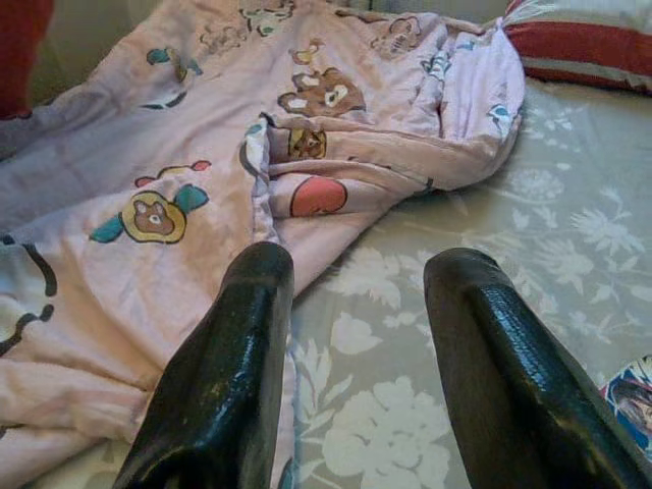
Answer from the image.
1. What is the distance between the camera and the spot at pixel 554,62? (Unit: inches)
about 34.6in
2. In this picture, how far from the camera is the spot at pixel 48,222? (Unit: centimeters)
about 44.4cm
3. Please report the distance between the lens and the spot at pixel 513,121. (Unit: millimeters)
about 687mm
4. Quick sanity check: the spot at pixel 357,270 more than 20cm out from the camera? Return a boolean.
true
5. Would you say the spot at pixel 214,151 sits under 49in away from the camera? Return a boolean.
true
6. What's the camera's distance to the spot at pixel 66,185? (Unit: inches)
about 19.1in
